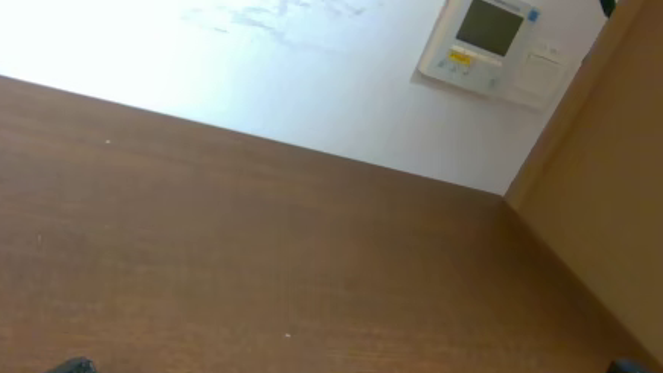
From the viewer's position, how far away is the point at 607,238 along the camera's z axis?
0.60 meters

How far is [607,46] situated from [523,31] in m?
0.13

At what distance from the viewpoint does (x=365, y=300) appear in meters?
0.42

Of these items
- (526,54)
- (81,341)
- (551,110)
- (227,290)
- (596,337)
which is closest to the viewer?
(81,341)

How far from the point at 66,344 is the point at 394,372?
218mm

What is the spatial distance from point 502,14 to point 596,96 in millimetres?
184

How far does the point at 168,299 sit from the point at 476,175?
1.802 feet

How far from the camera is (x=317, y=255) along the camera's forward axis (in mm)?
456

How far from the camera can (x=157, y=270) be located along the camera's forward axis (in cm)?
36.3

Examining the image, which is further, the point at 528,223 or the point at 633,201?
the point at 528,223

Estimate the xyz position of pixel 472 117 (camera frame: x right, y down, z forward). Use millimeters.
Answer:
(202, -98, 705)

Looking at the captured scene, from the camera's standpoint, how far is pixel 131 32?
544mm

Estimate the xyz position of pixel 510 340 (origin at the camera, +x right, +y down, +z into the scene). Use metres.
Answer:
(0.167, 0.143, 0.450)

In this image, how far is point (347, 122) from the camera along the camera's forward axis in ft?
2.18

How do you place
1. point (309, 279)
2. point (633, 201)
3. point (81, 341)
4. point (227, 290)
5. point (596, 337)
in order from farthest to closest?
1. point (633, 201)
2. point (596, 337)
3. point (309, 279)
4. point (227, 290)
5. point (81, 341)

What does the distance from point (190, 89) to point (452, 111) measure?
35.1 cm

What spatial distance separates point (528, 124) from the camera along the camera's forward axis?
73.4 centimetres

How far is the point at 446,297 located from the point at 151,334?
0.28 m

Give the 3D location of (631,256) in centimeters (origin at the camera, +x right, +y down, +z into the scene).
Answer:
(35.5, 8.3, 56.7)

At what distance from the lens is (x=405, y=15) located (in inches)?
23.86

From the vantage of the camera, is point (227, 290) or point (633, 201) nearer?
point (227, 290)

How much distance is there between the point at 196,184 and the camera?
1.590ft
